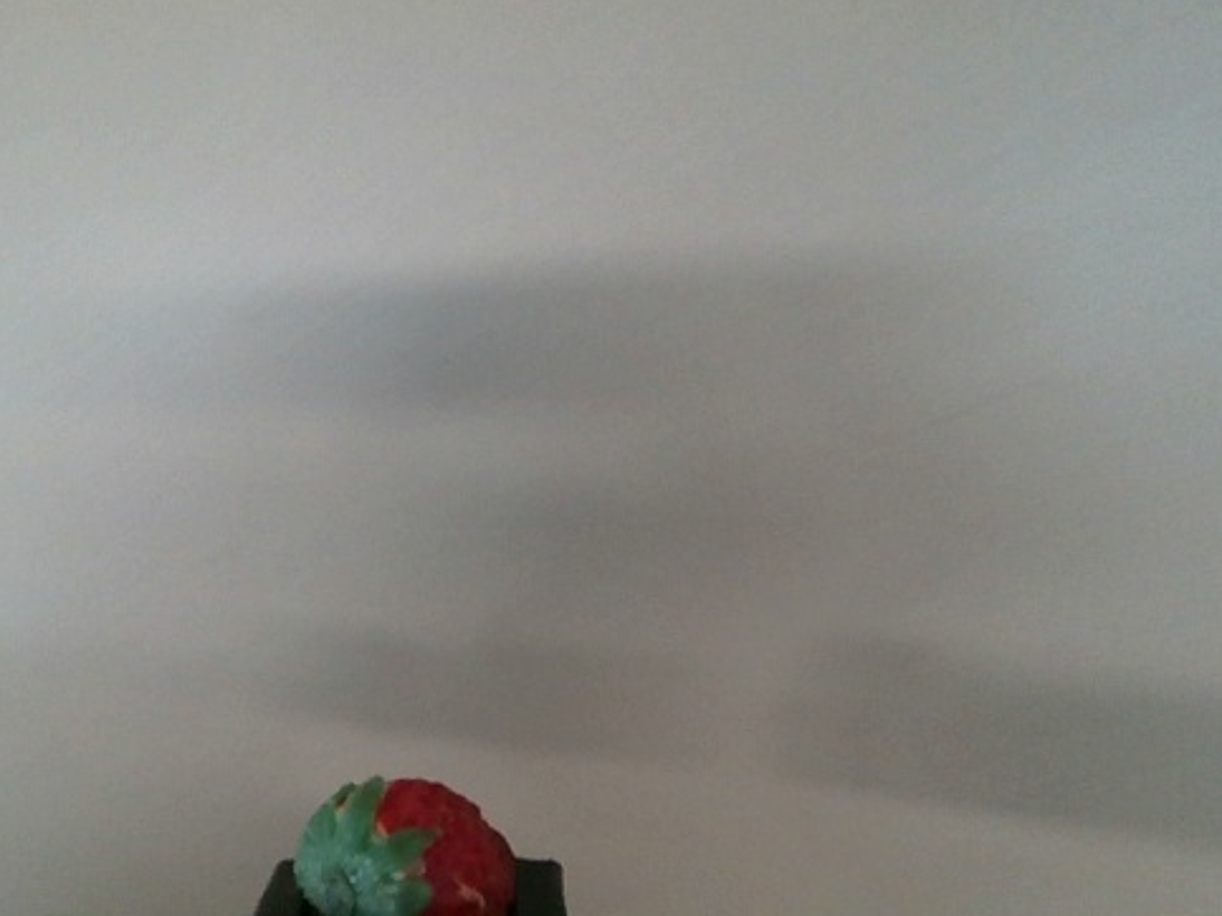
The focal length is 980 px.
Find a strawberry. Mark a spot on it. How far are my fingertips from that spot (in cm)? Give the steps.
Where the fingertips would meet: at (417, 912), depth ≈ 16.4 cm
Strawberry: at (406, 874), depth ≈ 14.2 cm
Forward = object depth - fingertip depth = 14.2 - 16.4 = -2.2 cm
Right of the fingertips ≈ 0.0 cm
Down from the fingertips ≈ -1.4 cm
Distance = √(forward² + right² + down²) = √((-2.2)² + 0.0² + (-1.4)²) = 2.6 cm
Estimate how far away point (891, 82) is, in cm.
19.1
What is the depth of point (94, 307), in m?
0.285
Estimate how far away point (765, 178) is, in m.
0.205
